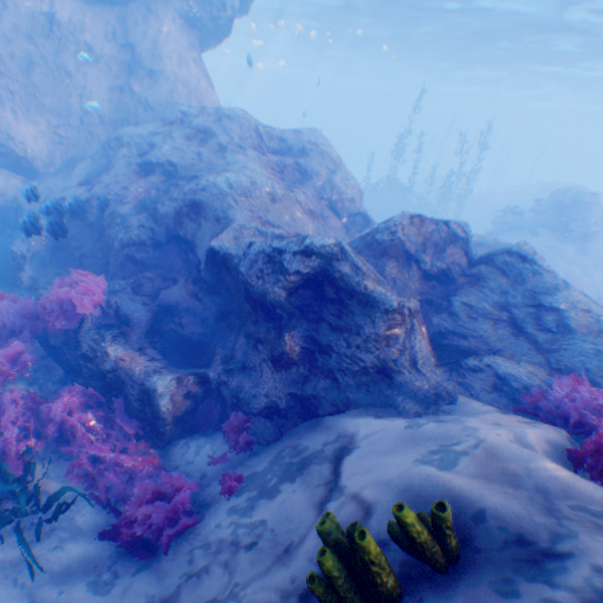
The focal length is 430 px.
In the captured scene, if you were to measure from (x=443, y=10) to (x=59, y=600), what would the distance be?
33.2 m

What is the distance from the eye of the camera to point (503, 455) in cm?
367

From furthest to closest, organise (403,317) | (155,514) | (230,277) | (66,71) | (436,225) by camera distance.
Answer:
(66,71) → (436,225) → (230,277) → (403,317) → (155,514)

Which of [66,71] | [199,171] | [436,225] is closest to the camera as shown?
[436,225]

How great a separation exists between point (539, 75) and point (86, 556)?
50.4 metres

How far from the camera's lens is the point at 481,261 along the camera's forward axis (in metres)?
8.63

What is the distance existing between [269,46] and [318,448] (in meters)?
53.1

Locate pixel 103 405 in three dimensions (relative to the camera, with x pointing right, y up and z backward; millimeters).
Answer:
(-3469, -1840, -7082)

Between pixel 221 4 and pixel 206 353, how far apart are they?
14998 mm

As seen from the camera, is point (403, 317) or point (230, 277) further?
point (230, 277)

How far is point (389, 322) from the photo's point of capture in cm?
635

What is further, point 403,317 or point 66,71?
point 66,71

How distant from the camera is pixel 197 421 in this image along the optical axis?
294 inches

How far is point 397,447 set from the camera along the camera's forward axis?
14.4 feet

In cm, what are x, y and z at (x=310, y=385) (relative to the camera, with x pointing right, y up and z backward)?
(13, -134, -657)

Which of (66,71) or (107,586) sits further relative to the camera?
(66,71)

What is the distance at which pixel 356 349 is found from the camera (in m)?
6.43

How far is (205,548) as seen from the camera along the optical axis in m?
4.56

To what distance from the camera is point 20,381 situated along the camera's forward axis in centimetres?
744

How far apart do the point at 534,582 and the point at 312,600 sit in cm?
160

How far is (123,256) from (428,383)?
7.30 m

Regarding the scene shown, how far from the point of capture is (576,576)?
245 centimetres

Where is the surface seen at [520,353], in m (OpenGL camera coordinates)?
(3.37, -0.85, -6.84)
